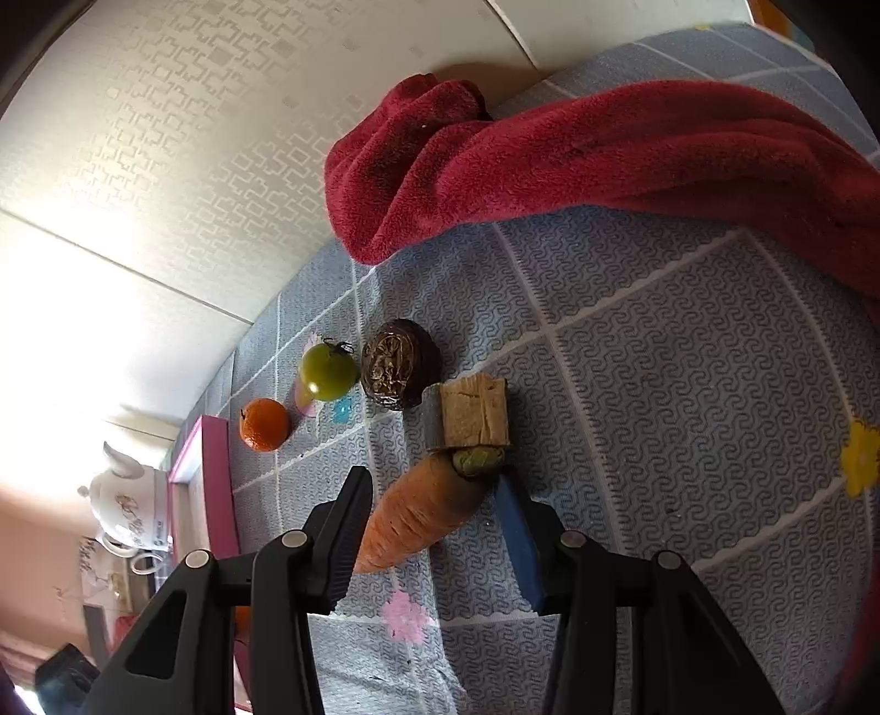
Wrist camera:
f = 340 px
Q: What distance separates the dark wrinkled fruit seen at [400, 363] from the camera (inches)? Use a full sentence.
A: In camera coordinates, the dark wrinkled fruit seen at [400, 363] has a depth of 5.9 in.
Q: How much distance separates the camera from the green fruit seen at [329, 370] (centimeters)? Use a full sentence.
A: The z-distance from the camera to the green fruit seen at [329, 370] is 17.9 cm.
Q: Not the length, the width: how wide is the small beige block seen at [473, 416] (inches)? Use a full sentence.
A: The physical width of the small beige block seen at [473, 416] comes out to 1.2 in.
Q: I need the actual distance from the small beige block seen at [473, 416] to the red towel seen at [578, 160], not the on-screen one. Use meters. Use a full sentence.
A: The real-world distance between the small beige block seen at [473, 416] and the red towel seen at [578, 160] is approximately 0.110 m.
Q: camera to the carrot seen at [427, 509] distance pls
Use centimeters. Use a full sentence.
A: The estimated depth of the carrot seen at [427, 509] from the camera is 11.3 cm.
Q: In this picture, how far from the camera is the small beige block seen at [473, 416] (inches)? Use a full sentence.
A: The z-distance from the camera to the small beige block seen at [473, 416] is 4.6 in.
